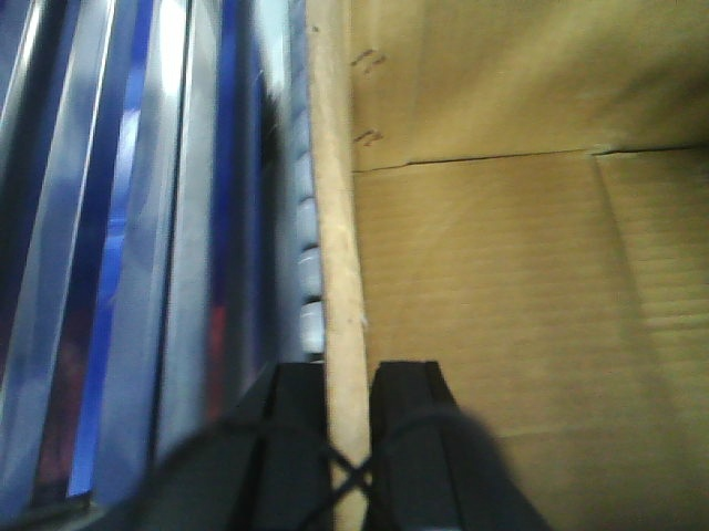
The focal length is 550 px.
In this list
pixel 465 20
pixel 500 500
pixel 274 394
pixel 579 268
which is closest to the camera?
pixel 500 500

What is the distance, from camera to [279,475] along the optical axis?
7.6 cm

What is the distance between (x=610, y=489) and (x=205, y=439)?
24.5cm

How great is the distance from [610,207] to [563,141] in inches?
1.85

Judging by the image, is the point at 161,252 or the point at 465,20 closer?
the point at 465,20

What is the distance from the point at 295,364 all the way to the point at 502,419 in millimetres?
188

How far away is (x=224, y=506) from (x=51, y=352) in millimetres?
267

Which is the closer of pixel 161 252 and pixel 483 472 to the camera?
pixel 483 472

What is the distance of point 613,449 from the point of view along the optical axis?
0.263 m

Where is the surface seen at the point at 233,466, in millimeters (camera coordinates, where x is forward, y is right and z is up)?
(73, -15, -30)

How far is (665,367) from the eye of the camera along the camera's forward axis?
279 millimetres

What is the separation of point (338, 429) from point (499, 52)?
0.215m

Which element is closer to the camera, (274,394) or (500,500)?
(500,500)

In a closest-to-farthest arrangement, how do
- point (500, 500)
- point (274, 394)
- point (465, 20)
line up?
point (500, 500), point (274, 394), point (465, 20)

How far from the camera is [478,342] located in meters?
0.284

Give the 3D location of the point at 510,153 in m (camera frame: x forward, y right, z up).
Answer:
(0.330, 0.099, 0.053)

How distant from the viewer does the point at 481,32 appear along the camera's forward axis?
238mm

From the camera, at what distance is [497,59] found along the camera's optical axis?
255mm

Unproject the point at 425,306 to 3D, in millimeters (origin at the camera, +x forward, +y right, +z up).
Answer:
(290, 43, -35)

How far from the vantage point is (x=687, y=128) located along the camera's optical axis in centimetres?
31.7

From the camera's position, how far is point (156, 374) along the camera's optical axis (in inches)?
11.20

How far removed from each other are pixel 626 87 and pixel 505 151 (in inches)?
2.76

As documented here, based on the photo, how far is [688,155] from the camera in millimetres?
333
